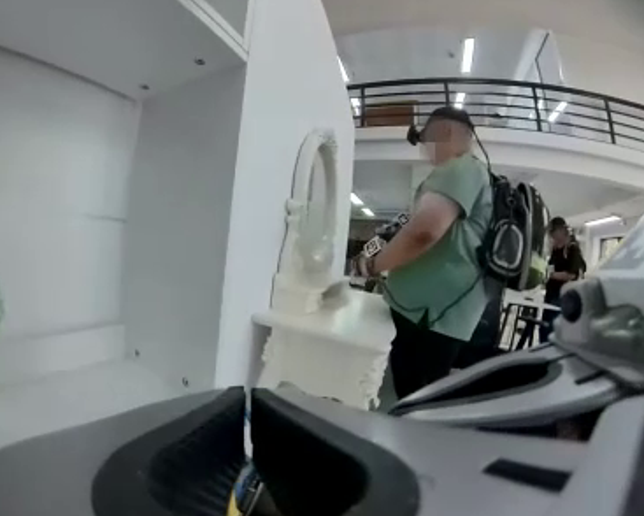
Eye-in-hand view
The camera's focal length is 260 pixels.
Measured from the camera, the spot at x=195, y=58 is 28.4 centimetres away.
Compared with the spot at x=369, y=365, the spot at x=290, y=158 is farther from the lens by 23.4 centimetres.
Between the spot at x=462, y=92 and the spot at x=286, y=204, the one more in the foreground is the spot at x=286, y=204.
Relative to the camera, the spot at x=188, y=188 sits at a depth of 33.7 centimetres.
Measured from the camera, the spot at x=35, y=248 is 24.0 centimetres away.
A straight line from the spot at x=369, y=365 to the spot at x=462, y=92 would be 461.8 centimetres long.
